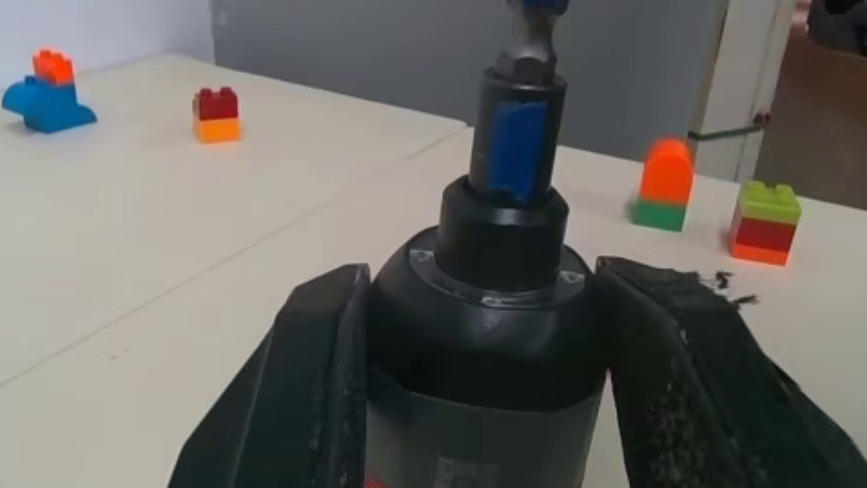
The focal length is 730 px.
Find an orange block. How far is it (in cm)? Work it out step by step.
Position in the image: (668, 173)
Edge pixels: (662, 204), (675, 140)
Size in the image = √((675 − 662)² + (204 − 140)²) = 65 px
True size ≈ 4.4 cm
Distance from the camera = focal length × true size ÷ size in the image = 730 × 4.4 ÷ 65 = 49.4 cm
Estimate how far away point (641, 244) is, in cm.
45.6
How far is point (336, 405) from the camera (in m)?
0.071
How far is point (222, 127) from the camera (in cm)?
61.1
